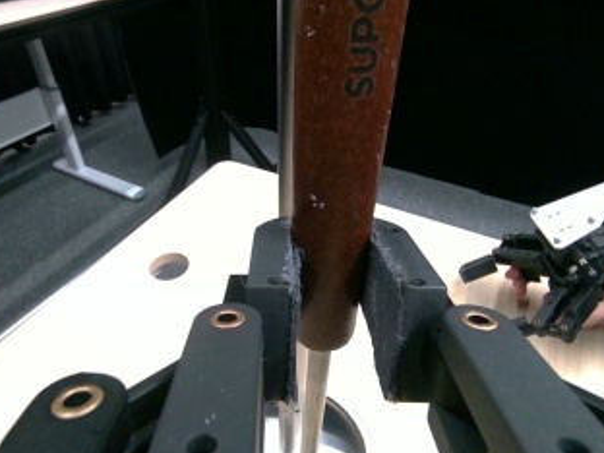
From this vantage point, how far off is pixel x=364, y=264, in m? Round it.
That's 0.10 metres.
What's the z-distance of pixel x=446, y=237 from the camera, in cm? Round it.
Roughly 58 centimetres from the viewpoint.
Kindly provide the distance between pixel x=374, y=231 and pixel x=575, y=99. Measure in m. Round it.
It's about 1.38 metres.
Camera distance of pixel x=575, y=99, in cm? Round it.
Approximately 119 centimetres.
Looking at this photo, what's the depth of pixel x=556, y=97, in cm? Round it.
Somewhere near 121 centimetres.
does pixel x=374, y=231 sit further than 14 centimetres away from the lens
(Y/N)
N
